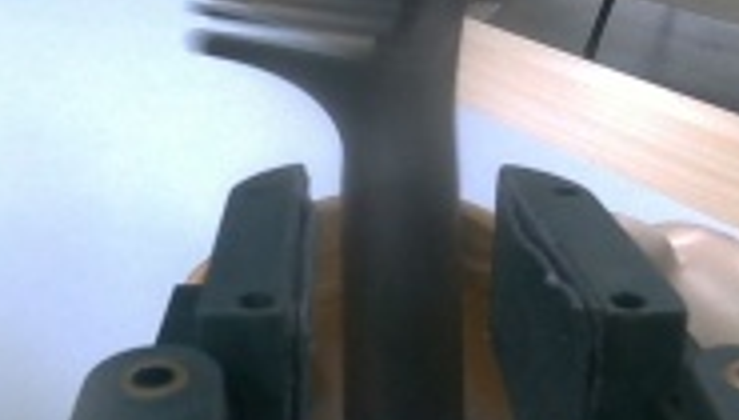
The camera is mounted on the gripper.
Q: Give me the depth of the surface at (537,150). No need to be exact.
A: about 302 mm
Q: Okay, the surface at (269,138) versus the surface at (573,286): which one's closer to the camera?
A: the surface at (573,286)
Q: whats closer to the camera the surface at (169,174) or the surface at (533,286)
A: the surface at (533,286)
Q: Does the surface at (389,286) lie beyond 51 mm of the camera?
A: yes
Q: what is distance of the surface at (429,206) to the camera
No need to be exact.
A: about 96 mm
